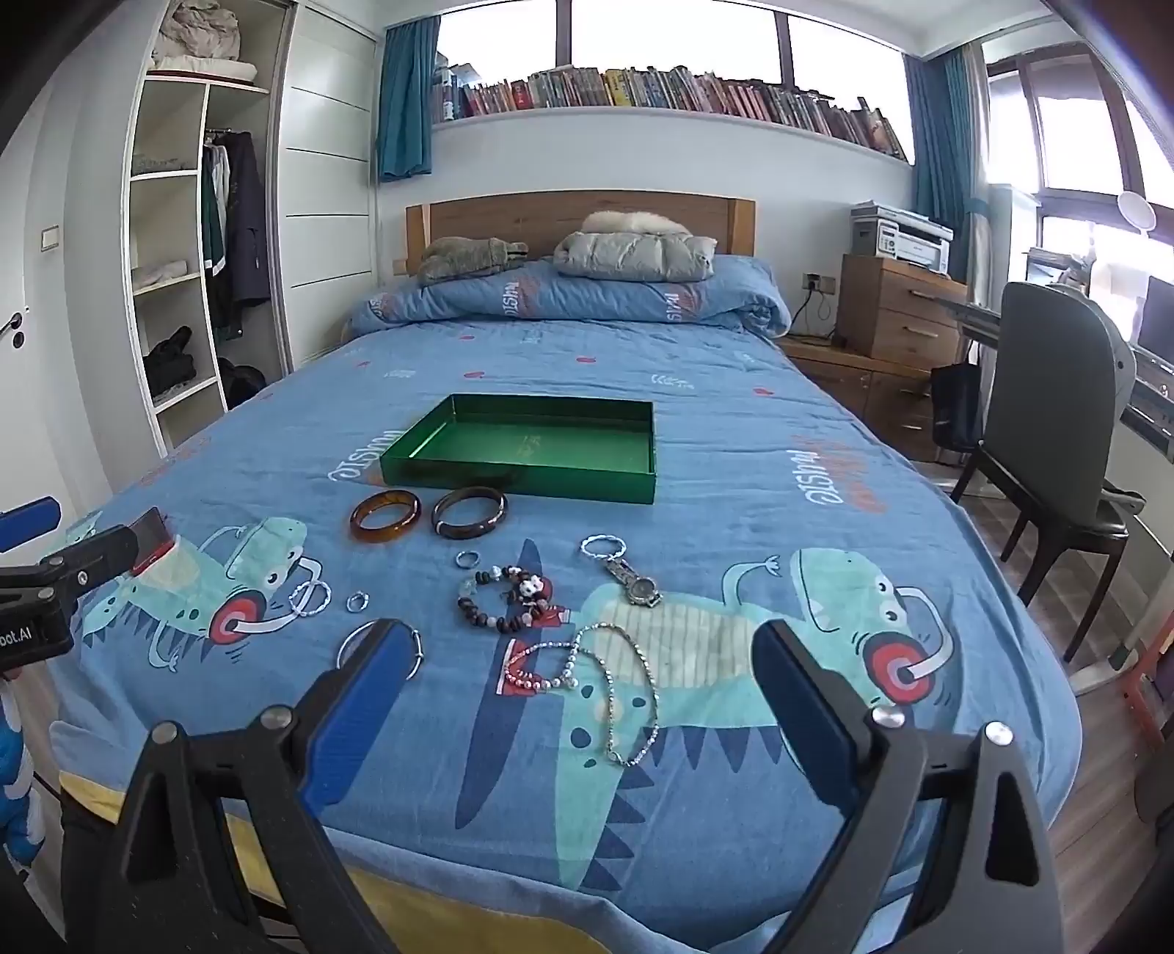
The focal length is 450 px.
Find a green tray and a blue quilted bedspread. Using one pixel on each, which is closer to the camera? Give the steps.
Green tray: pixel (585, 448), depth ≈ 55.3 cm
Blue quilted bedspread: pixel (486, 793), depth ≈ 21.1 cm
Compare the depths: 21.1 < 55.3
Answer: blue quilted bedspread
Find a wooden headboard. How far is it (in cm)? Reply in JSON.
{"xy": [540, 220], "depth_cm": 168.3}
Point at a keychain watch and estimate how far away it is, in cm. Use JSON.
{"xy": [642, 591], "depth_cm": 34.0}
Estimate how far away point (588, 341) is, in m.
1.126
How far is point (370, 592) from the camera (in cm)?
34.2
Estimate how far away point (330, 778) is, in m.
0.062
